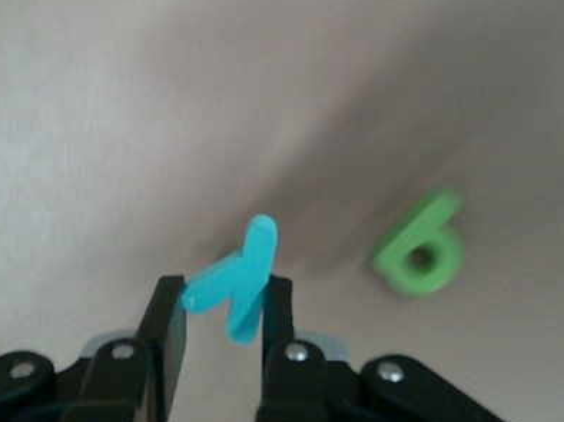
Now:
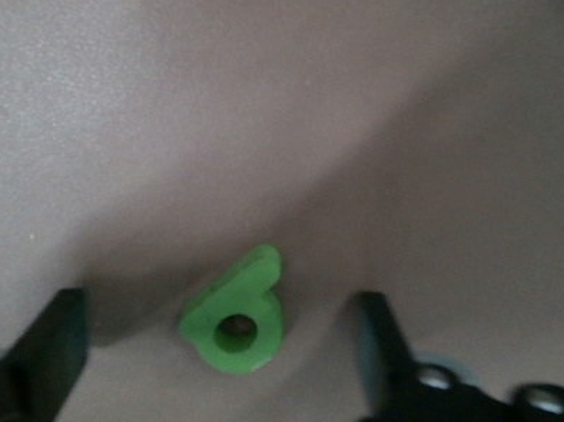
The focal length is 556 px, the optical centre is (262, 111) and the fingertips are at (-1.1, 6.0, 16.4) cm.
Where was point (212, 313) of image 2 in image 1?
[399, 248]
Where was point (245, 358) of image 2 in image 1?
[432, 278]
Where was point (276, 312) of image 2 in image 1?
[456, 239]
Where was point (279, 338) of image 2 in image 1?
[461, 258]
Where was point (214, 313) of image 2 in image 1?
[401, 248]
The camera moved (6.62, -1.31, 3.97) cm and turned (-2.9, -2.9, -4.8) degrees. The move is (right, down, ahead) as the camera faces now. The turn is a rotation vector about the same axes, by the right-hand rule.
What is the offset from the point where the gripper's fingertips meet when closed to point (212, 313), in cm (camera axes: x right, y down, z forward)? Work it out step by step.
Match in image 1: (399, 248)
Lens distortion: small
Without the rotation = (399, 248) rotated by (2.9, 2.9, 4.8) degrees = (417, 232)
Parallax in x = 417 - 212 = 205 px
Pixels from centre = 417 - 262 = 155 px
Depth = (focal length * move right - pixels from centre * move ahead) / parallax = (556 * 6.62 - 155 * 3.97) / 205 = (3680.72 - 615.35) / 205 = 3065.37 / 205 = 15.0 cm
Right of the camera = (x - centre x) * depth / focal length = (212 - 262) * 15.0 / 556 = -1.3 cm
Down from the camera = (y - centre y) * depth / focal length = (313 - 111) * 15.0 / 556 = 5.4 cm
Offset = (right, down, depth) - fingertips = (-1.3, 5.4, 15.0) - (-1.1, 6.0, 16.4) = (-0.2, -0.6, -1.4) cm
Between the fingers? yes
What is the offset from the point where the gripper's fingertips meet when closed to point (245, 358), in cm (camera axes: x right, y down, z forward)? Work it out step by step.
Match in image 1: (432, 278)
Lens distortion: small
Without the rotation = (432, 278) rotated by (2.9, 2.9, 4.8) degrees = (447, 265)
Parallax in x = 447 - 245 = 202 px
Pixels from centre = 447 - 262 = 185 px
Depth = (focal length * move right - pixels from centre * move ahead) / parallax = (556 * 6.62 - 185 * 3.97) / 202 = (3680.72 - 734.45) / 202 = 2946.27 / 202 = 14.6 cm
Right of the camera = (x - centre x) * depth / focal length = (245 - 262) * 14.6 / 556 = -0.4 cm
Down from the camera = (y - centre y) * depth / focal length = (358 - 111) * 14.6 / 556 = 6.5 cm
Offset = (right, down, depth) - fingertips = (-0.4, 6.5, 14.6) - (-1.1, 6.0, 16.4) = (0.7, 0.5, -1.8) cm
Between the fingers? yes
